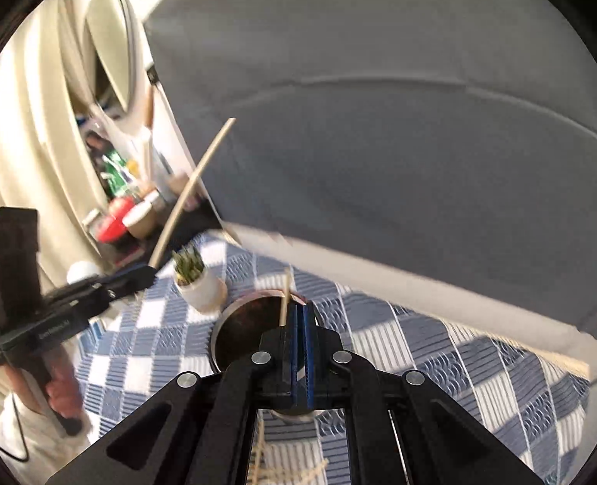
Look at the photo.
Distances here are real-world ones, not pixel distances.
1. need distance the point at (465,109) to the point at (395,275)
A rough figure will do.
300 mm
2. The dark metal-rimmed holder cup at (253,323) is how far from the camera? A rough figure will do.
225 mm
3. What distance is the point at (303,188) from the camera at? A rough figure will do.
400 mm
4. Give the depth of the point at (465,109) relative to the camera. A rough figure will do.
173 mm
